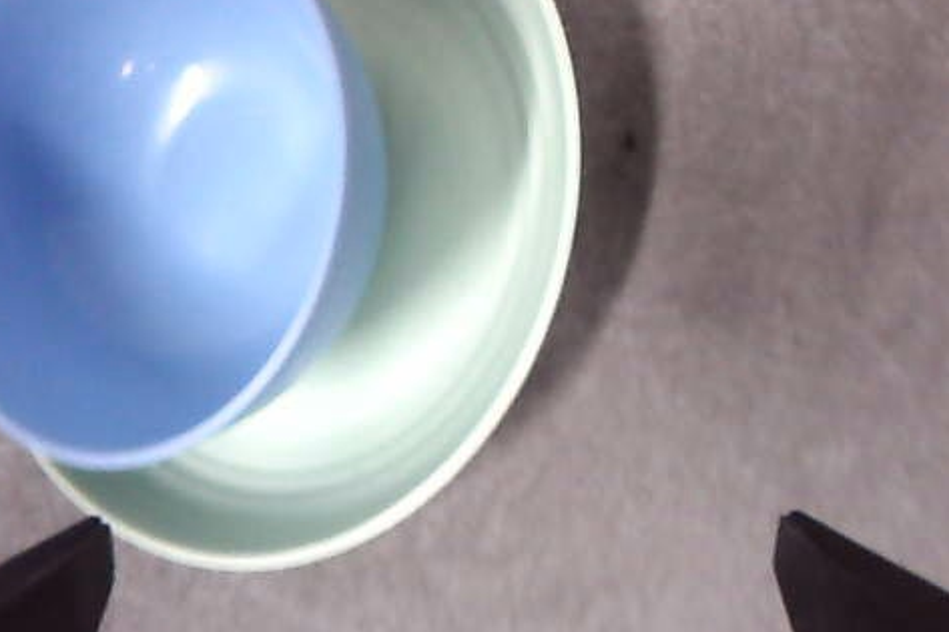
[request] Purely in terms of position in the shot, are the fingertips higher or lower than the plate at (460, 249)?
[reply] lower
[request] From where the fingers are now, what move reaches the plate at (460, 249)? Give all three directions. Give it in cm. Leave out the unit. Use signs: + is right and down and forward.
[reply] 0.4, -0.5, 12.6
